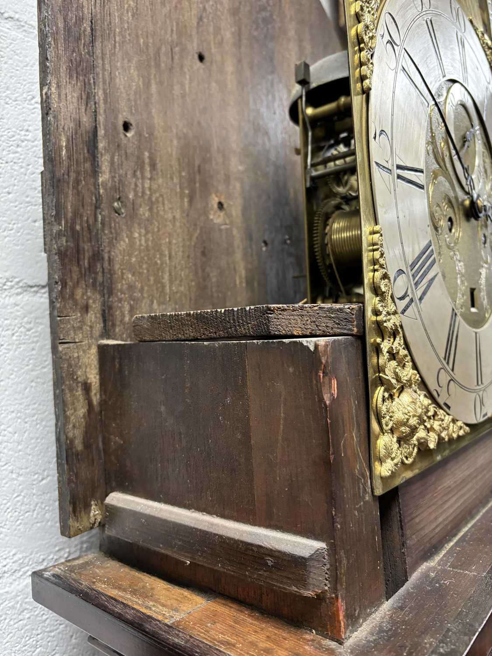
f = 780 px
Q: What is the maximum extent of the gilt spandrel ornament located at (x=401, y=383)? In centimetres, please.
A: Probably 10.7 centimetres.
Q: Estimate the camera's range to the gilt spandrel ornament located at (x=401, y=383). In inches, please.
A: The camera is 14.0 inches from the gilt spandrel ornament located at (x=401, y=383).
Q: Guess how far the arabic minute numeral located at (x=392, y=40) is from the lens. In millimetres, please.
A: Its depth is about 384 millimetres.
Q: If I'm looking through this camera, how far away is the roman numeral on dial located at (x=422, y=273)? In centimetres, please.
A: That's 38.5 centimetres.
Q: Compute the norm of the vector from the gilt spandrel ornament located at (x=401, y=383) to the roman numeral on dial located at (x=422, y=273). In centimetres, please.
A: Just about 6.2 centimetres.
